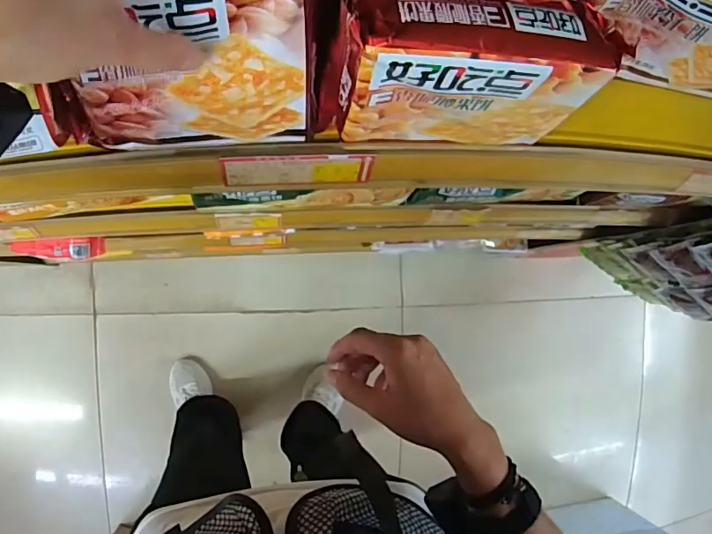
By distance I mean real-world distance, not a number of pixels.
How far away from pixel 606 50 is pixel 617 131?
0.155m

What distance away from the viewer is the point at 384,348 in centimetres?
38.8

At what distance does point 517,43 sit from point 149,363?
125.0cm

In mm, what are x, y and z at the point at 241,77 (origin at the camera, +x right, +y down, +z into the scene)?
(-53, -93, 249)

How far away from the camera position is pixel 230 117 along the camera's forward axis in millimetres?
274

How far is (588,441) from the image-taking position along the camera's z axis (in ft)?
4.771

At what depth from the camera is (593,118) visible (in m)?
0.350

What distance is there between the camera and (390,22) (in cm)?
20.4

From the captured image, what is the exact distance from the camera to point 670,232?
0.690m

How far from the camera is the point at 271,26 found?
225 mm

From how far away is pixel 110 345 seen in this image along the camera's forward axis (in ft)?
4.126

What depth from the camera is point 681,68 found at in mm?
323

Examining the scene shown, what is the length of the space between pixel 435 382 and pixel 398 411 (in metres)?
0.034

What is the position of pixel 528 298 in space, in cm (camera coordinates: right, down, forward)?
(46.5, 8.0, 140.0)

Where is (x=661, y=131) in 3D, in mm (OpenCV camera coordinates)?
(240, -101, 359)
